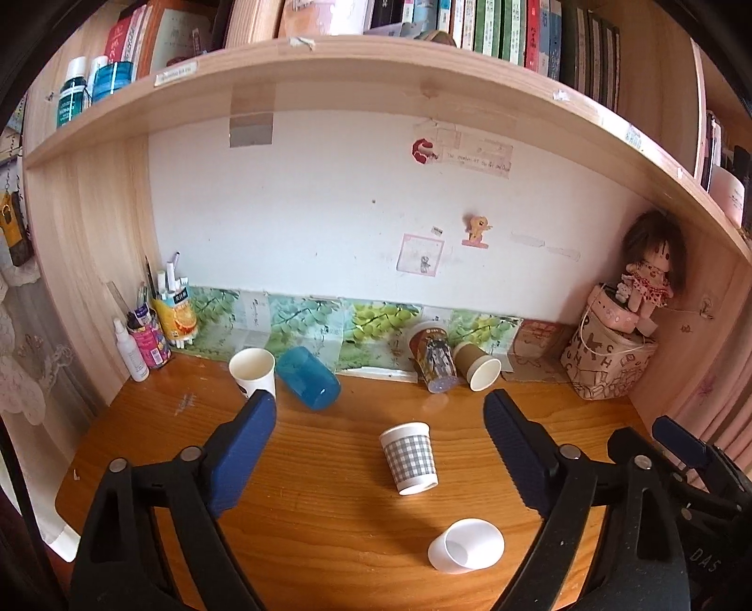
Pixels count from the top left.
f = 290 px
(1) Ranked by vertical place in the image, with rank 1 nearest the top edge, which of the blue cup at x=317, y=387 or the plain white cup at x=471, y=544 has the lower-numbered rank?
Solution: the blue cup
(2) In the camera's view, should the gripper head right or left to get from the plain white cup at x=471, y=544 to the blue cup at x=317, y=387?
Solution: left
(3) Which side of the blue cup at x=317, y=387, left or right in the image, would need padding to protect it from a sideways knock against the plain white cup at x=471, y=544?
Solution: right
